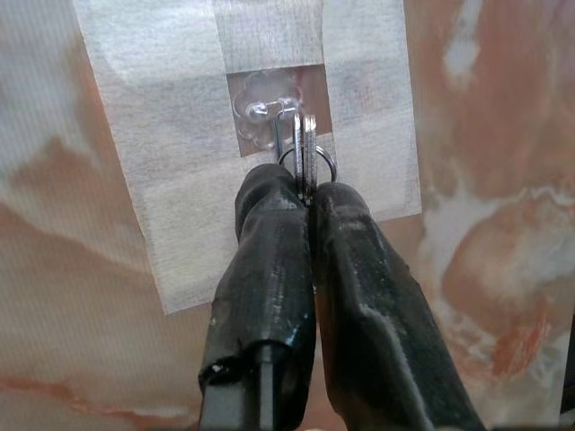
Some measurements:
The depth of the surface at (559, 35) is 15.2 centimetres.
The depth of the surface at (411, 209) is 14.1 centimetres.
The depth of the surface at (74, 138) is 9.5 centimetres.
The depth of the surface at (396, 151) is 13.1 centimetres.
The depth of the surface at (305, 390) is 6.3 centimetres.
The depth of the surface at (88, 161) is 9.8 centimetres.
